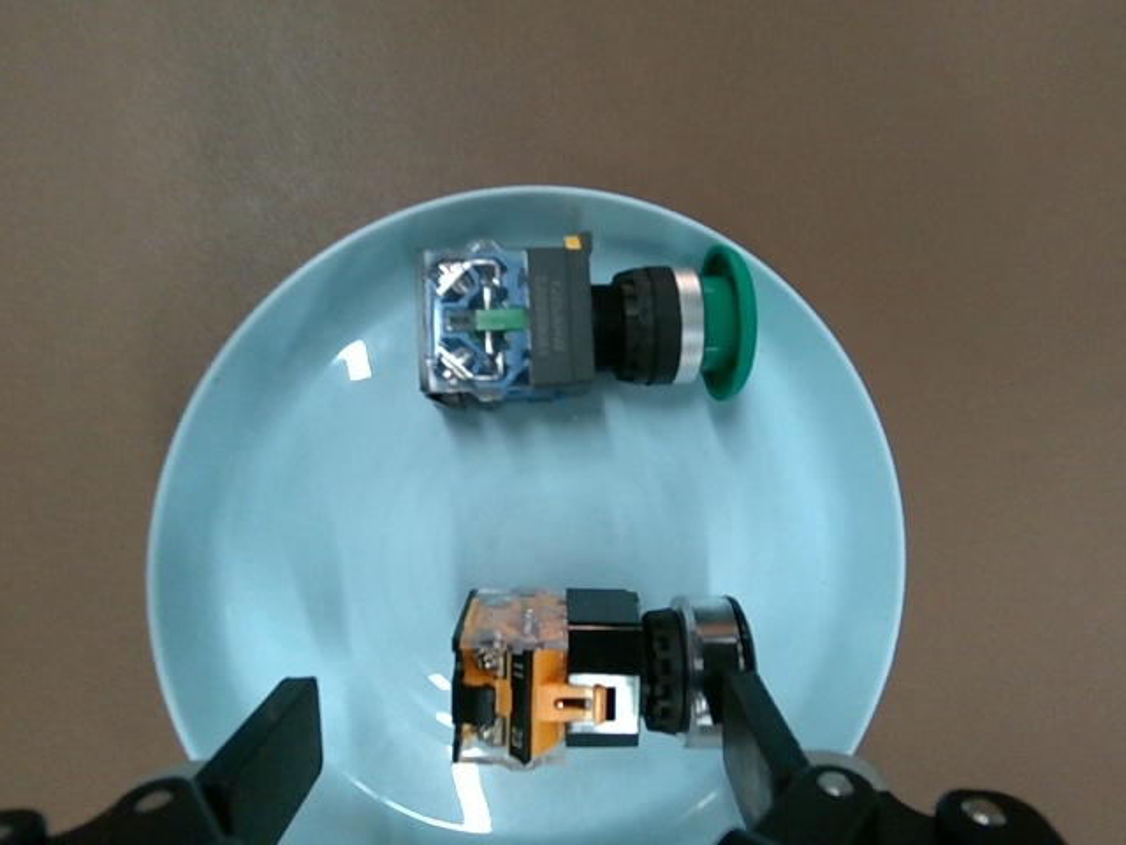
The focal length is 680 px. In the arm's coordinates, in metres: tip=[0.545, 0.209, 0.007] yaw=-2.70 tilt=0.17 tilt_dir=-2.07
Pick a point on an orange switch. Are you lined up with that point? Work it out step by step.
Orange switch: pixel (563, 696)
Spot straight below the gripper: (525, 688)
Offset right in the image ≈ 0.008 m
Offset up in the image ≈ 0.004 m
Image right, in the arm's axes = (cos(yaw), sin(yaw)) = (cos(-2.70), sin(-2.70)) = (-0.904, -0.427)
Image up, in the arm's axes = (-sin(yaw), cos(yaw)) = (0.427, -0.904)
Move = offset right · image right + offset up · image up = 0.008 · (-0.904, -0.427) + 0.004 · (0.427, -0.904) = (-0.006, -0.007) m
Goal = tip + move = (0.545, 0.209) + (-0.006, -0.007) = (0.539, 0.202) m
Length of the move = √((-0.006)² + (-0.007)²) = 0.009 m
Lined up (within 0.02 m)? 0.009 < 0.02, so yes
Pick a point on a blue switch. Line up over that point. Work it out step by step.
Blue switch: pixel (546, 326)
Spot straight below the gripper: (525, 688)
Offset right in the image ≈ 0.006 m
Offset up in the image ≈ 0.086 m
Image right, in the arm's axes = (cos(yaw), sin(yaw)) = (cos(-2.70), sin(-2.70)) = (-0.904, -0.427)
Image up, in the arm's axes = (-sin(yaw), cos(yaw)) = (0.427, -0.904)
Move = offset right · image right + offset up · image up = 0.006 · (-0.904, -0.427) + 0.086 · (0.427, -0.904) = (0.031, -0.080) m
Goal = tip + move = (0.545, 0.209) + (0.031, -0.080) = (0.576, 0.129) m
Length of the move = √(0.031² + (-0.080)²) = 0.086 m
Already lined up (within 0.02 m)? 0.086 ≥ 0.02, so no
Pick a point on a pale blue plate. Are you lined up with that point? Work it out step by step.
Pale blue plate: pixel (264, 581)
Spot straight below the gripper: (525, 688)
Offset right in the image ≈ -0.064 m
Offset up in the image ≈ 0.026 m
Image right, in the arm's axes = (cos(yaw), sin(yaw)) = (cos(-2.70), sin(-2.70)) = (-0.904, -0.427)
Image up, in the arm's axes = (-sin(yaw), cos(yaw)) = (0.427, -0.904)
Move = offset right · image right + offset up · image up = -0.064 · (-0.904, -0.427) + 0.026 · (0.427, -0.904) = (0.069, 0.004) m
Goal = tip + move = (0.545, 0.209) + (0.069, 0.004) = (0.614, 0.213) m
Length of the move = √(0.069² + 0.004²) = 0.069 m
Lined up (within 0.02 m)? 0.069 ≥ 0.02, so no
